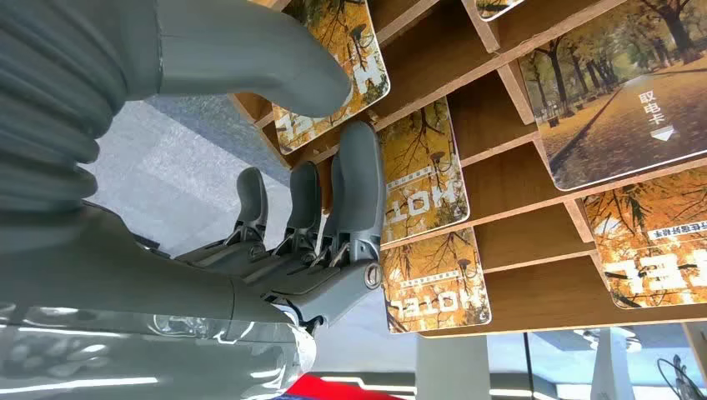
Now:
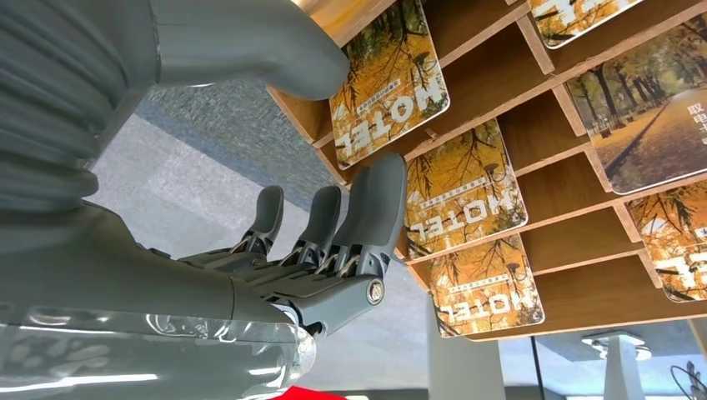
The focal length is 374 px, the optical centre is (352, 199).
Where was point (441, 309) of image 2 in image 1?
[391, 304]
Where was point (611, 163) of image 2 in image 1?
[556, 156]
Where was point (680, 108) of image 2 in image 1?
[631, 96]
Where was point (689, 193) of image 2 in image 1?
[645, 192]
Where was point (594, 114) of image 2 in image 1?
[544, 100]
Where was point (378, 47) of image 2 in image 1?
[317, 16]
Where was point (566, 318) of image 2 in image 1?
[517, 319]
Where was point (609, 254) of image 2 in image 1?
[560, 254]
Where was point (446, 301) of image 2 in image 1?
[397, 295]
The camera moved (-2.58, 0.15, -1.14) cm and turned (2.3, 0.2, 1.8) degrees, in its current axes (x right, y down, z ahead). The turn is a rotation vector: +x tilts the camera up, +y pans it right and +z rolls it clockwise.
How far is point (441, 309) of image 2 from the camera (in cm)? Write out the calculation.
Same point in image 1: (391, 304)
Lens distortion: small
Without the rotation = (391, 304) rotated by (-2.3, -0.2, -1.8) degrees = (394, 319)
Disparity in x = 394 - 441 = -47 px
Pixels from centre = 394 - 352 = 42 px
Depth = (focal length · move right - pixels from centre · move ahead) / disparity = (374 · (-2.58) - 42 · (-1.14)) / (-47) = (-964.92 - (-47.88)) / (-47) = -917.04 / (-47) = 19.5 cm
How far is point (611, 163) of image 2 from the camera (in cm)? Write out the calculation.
Same point in image 1: (556, 156)
Lens distortion: small
Without the rotation = (556, 156) rotated by (-2.3, -0.2, -1.8) degrees = (552, 165)
Disparity in x = 552 - 611 = -59 px
Pixels from centre = 552 - 352 = 200 px
Depth = (focal length · move right - pixels from centre · move ahead) / disparity = (374 · (-2.58) - 200 · (-1.14)) / (-59) = (-964.92 - (-228)) / (-59) = -736.92 / (-59) = 12.5 cm
